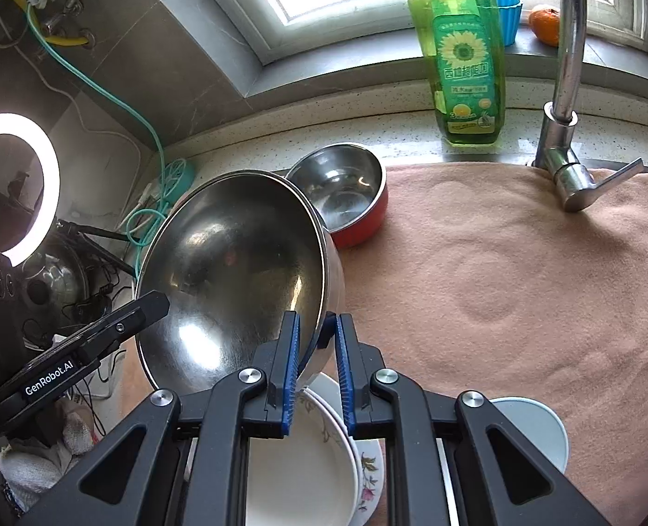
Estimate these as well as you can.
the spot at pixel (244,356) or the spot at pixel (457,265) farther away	The spot at pixel (457,265).
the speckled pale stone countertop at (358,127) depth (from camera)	40.0 centimetres.
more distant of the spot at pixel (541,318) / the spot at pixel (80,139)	The spot at pixel (80,139).
